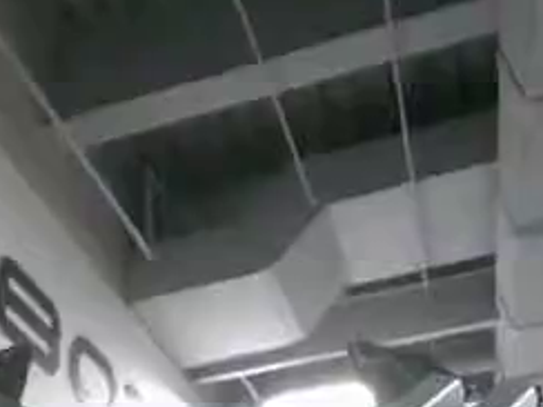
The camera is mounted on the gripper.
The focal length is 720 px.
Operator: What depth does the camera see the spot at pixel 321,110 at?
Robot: Depth: 2216 mm.
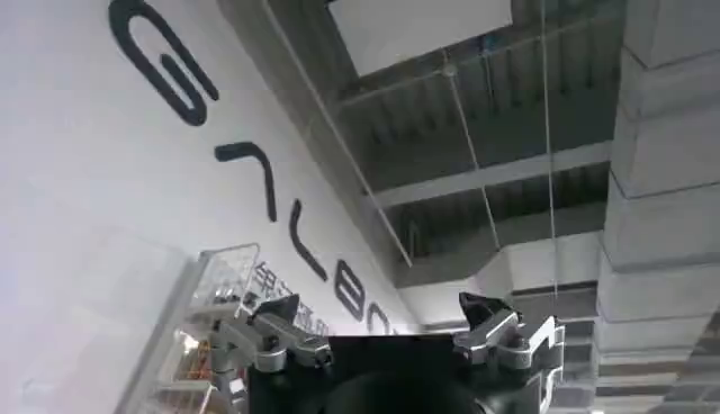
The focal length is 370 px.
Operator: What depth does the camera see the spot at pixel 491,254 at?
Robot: Depth: 2066 mm.
